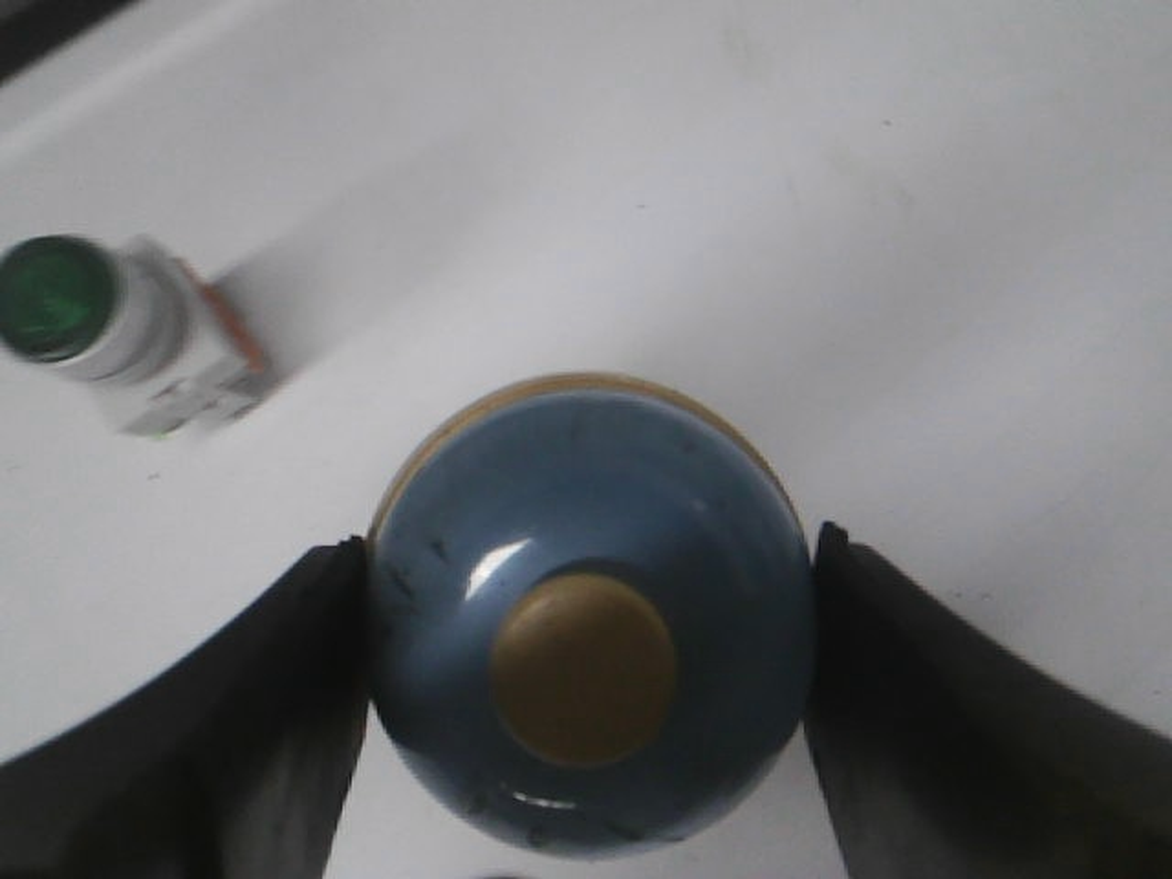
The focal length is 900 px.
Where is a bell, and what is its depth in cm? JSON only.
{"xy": [590, 614], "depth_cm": 8.8}
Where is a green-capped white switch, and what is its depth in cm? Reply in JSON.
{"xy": [110, 330], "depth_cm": 17.7}
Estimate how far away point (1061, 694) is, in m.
0.077
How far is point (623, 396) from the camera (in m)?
0.106
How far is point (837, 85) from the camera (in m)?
0.264
